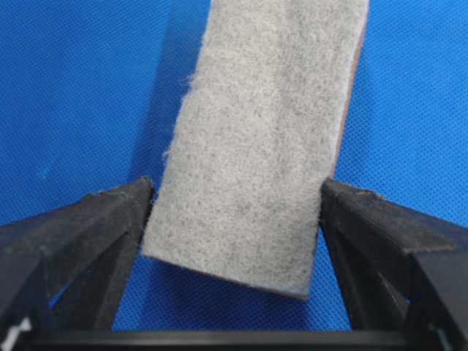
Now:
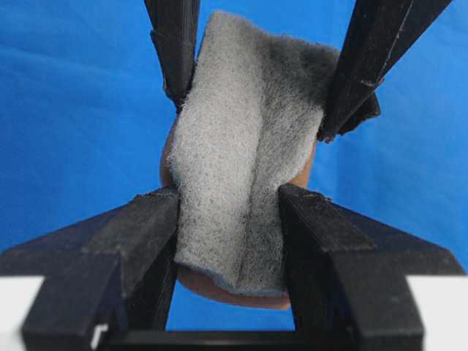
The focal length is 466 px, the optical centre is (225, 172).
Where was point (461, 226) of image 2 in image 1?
out of view
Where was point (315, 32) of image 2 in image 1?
out of view
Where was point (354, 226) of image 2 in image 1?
on the gripper
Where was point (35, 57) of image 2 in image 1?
out of view
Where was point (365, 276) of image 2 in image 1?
on the gripper
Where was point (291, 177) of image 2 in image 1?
moved
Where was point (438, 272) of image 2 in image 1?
on the gripper
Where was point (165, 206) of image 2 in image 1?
on the gripper
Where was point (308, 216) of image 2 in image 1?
on the gripper
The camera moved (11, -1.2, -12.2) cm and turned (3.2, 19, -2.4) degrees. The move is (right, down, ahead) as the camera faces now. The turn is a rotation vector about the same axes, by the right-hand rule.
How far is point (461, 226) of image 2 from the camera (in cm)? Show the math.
Match in image 1: out of view, so can't triangulate
Estimated depth ≈ 33.9 cm
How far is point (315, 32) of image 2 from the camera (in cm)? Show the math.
Match in image 1: out of view, so can't triangulate
Estimated depth ≈ 37.6 cm
